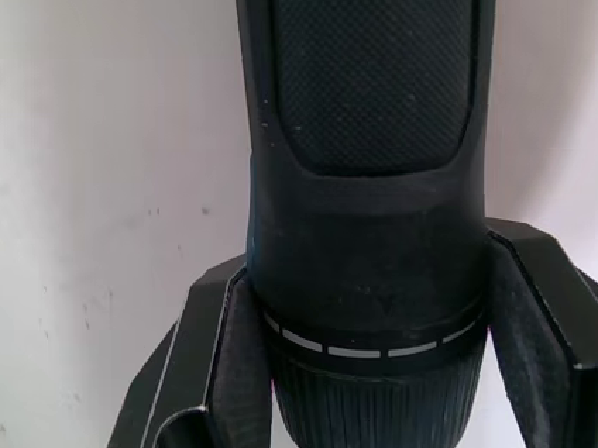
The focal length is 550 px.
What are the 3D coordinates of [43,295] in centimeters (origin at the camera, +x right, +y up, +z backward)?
(-7.2, -2.0, -16.0)

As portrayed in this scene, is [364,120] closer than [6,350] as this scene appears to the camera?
Yes

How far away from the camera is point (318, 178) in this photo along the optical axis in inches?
2.78

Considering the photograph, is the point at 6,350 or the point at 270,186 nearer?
the point at 270,186

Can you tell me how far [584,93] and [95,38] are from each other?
0.10 meters

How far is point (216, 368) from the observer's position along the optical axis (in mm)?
68

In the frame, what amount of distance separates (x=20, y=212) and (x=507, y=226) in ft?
0.41

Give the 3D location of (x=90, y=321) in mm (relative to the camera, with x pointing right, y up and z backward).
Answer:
(-58, -28, -159)

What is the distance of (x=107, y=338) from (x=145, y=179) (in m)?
0.05

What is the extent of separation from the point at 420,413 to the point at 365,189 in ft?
0.13

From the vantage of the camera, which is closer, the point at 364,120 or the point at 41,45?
the point at 364,120

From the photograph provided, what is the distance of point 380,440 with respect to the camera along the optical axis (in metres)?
0.09

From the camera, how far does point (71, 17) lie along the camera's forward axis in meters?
0.12

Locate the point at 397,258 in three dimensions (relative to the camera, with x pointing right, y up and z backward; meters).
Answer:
(0.013, -0.005, -0.073)

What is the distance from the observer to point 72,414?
0.584 feet

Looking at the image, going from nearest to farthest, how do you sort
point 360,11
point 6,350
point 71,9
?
point 360,11, point 71,9, point 6,350

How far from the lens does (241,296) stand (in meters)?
0.08

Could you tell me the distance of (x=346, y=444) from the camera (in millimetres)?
89

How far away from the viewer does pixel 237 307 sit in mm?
79

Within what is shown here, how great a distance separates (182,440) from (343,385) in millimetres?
28

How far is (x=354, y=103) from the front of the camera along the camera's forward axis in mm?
66

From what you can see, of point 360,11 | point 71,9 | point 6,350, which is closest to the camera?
point 360,11
